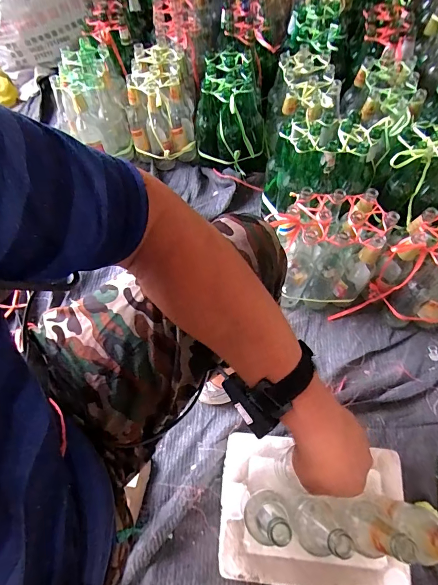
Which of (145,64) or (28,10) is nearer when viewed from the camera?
(145,64)

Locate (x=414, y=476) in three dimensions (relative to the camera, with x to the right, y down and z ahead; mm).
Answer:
(422, 397, 772)

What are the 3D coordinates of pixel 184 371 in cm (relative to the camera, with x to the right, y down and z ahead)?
(-4.3, 9.7, 44.2)

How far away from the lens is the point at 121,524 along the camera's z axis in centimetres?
42.4

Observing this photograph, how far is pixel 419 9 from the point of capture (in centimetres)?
122.8

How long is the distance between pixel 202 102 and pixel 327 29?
17.09 inches

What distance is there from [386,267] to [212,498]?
25.40 inches

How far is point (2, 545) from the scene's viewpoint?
224mm

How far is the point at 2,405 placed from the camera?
236 mm

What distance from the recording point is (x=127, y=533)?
426mm

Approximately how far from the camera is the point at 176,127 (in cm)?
107.1

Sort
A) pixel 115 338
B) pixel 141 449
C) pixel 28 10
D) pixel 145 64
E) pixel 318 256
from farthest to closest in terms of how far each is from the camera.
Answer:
pixel 28 10, pixel 145 64, pixel 318 256, pixel 141 449, pixel 115 338

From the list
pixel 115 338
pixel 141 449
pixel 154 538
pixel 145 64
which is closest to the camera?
pixel 115 338

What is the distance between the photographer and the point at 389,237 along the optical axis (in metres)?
0.857

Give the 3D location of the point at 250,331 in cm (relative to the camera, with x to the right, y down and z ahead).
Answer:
(2.9, 3.6, 32.7)

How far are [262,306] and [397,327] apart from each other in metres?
0.720

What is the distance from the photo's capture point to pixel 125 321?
1.323ft

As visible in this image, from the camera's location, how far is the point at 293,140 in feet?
2.839

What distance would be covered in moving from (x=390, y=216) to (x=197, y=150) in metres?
0.670

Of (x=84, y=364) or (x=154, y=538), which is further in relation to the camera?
(x=154, y=538)

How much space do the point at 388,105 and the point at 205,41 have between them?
71.3 cm

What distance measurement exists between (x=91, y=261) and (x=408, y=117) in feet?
2.994

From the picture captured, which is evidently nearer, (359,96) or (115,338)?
(115,338)
